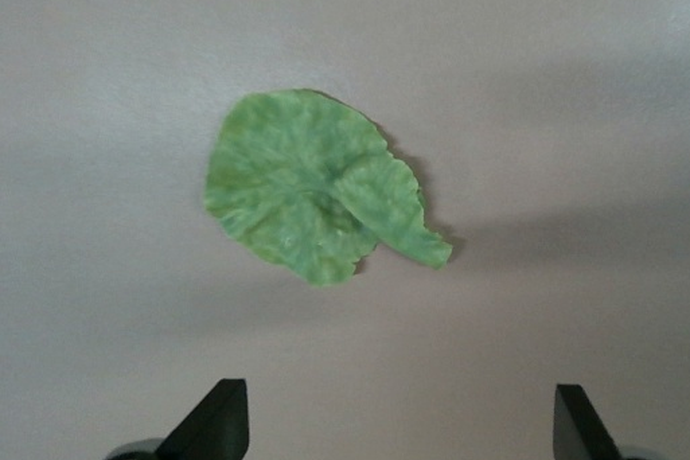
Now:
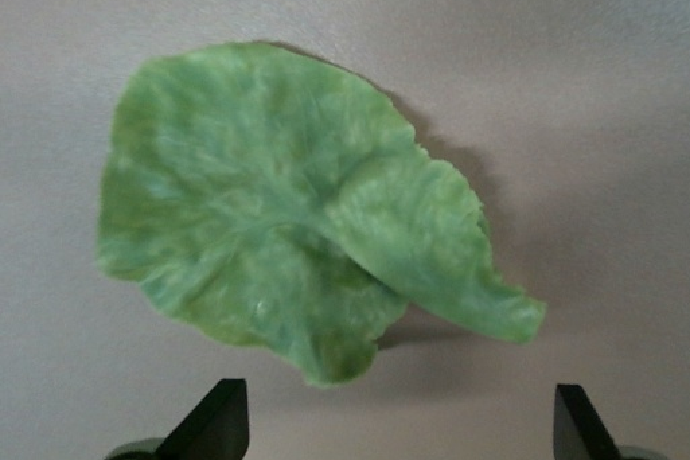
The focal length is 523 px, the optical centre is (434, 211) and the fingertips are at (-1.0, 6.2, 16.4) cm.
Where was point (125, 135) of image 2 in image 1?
[226, 133]
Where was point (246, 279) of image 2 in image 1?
[281, 223]
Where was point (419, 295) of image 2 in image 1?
[382, 234]
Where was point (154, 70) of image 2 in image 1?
[249, 99]
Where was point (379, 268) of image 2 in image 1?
[362, 216]
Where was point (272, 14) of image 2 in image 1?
[315, 75]
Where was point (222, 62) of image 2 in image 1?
[288, 98]
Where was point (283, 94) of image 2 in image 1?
[317, 118]
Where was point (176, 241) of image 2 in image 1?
[248, 194]
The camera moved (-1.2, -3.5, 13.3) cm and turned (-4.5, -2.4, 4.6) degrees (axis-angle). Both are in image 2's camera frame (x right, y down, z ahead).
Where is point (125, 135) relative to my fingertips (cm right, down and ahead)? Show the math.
Same point in image 1: (226, 133)
Lens distortion: small
Corrected for the turn = (226, 133) rotated by (4.5, 2.4, -4.6) degrees = (241, 108)
Parallax in x = 241 - 125 = 116 px
Pixels from centre = 241 - 434 = -193 px
Depth = (focal length × move right - pixels from centre × move ahead) / parallax = (523 × (-1.2) - (-193) × 13.3) / 116 = (-627.6 - (-2566.9)) / 116 = 1939.3 / 116 = 16.7 cm
Right of the camera ≈ -10.0 cm
Down from the camera ≈ -2.5 cm
From the fingertips = (right, down, depth) - fingertips = (-10.0, -2.5, 16.7) - (-1.0, 6.2, 16.4) = (-9.0, -8.7, 0.3) cm
Would closing now pinch that exact spot? no
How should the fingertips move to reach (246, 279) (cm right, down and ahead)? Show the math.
Same point in image 1: (281, 223)
Lens distortion: small
Corrected for the turn = (281, 223) rotated by (4.5, 2.4, -4.6) degrees = (304, 193)
Parallax in y = 193 - 279 = -86 px
Pixels from centre = 193 - 211 = -18 px
Depth = (focal length × move down - pixels from centre × move ahead) / parallax = (523 × (-3.5) - (-18) × 13.3) / (-86) = (-1830.5 - (-239.4)) / (-86) = -1591.1 / (-86) = 18.5 cm
Right of the camera = (x - centre x) × depth / focal length = (246 - 434) × 18.5 / 523 = -6.7 cm
Down from the camera = (y - centre y) × depth / focal length = (279 - 211) × 18.5 / 523 = 2.4 cm
From the fingertips = (right, down, depth) - fingertips = (-6.7, 2.4, 18.5) - (-1.0, 6.2, 16.4) = (-5.7, -3.8, 2.1) cm
Would closing now pinch that exact spot? no
